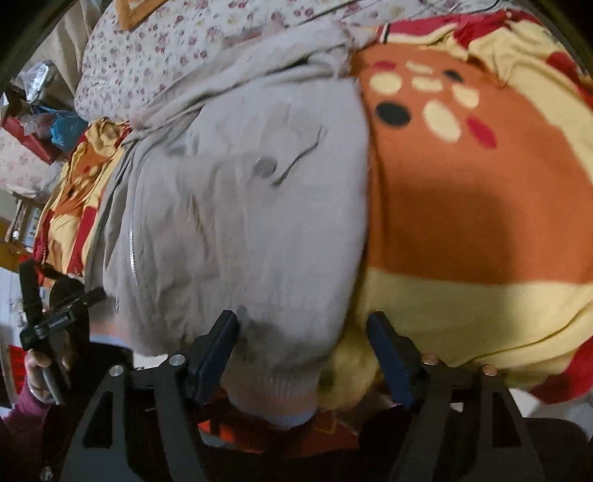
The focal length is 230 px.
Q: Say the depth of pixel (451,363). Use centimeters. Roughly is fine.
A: 10 centimeters
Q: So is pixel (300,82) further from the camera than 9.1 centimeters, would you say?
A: Yes
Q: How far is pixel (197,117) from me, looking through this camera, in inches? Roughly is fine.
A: 8 inches
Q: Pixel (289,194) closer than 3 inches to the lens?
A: No
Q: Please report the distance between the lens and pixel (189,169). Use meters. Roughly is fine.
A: 0.16 meters
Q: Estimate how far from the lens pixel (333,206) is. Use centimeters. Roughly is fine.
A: 12 centimeters
